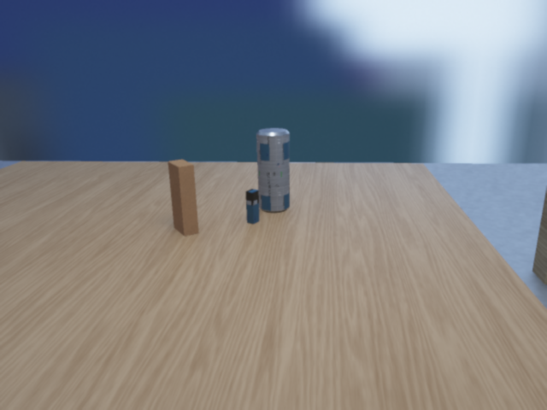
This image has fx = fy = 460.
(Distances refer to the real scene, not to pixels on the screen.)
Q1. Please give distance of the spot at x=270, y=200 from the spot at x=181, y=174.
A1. 17cm

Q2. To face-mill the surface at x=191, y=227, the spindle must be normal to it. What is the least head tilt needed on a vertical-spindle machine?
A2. 90 degrees

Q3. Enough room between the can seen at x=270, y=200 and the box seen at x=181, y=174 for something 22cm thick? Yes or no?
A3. no

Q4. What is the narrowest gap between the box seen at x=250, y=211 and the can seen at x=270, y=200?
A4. 4cm

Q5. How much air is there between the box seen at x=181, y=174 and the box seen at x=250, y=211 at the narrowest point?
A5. 8cm

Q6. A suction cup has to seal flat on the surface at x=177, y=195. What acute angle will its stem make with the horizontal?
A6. 0 degrees

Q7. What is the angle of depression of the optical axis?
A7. 18 degrees

